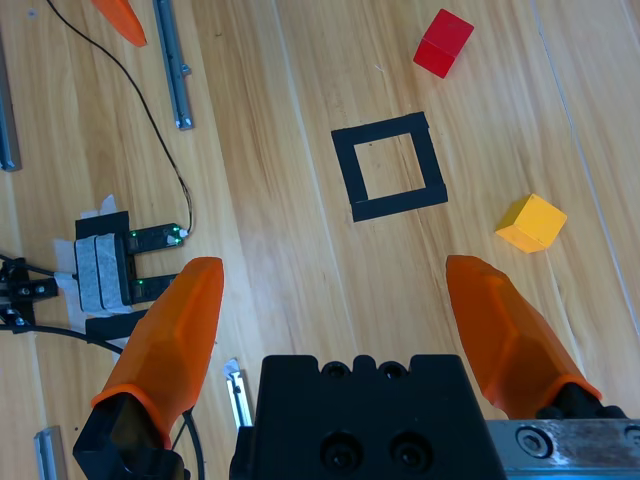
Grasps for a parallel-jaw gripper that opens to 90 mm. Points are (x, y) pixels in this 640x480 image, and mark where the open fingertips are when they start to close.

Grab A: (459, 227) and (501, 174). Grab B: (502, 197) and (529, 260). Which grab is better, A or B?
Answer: B

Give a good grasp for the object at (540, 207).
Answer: [[492, 208], [552, 248]]

